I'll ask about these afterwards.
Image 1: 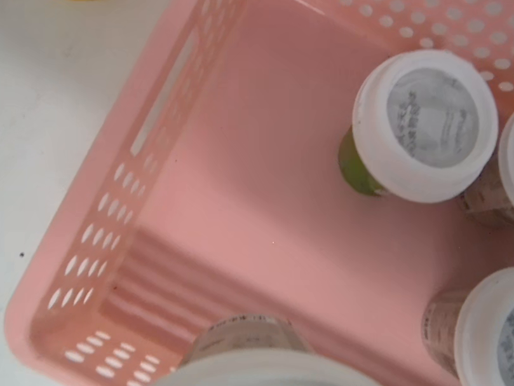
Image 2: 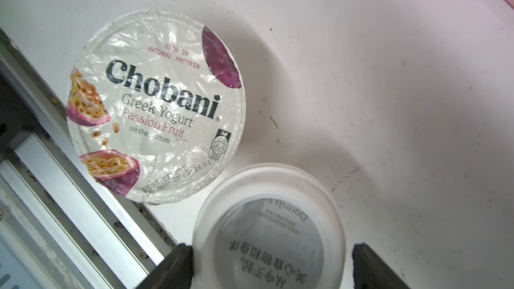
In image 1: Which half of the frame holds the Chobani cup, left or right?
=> Right.
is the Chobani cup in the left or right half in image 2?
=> Left.
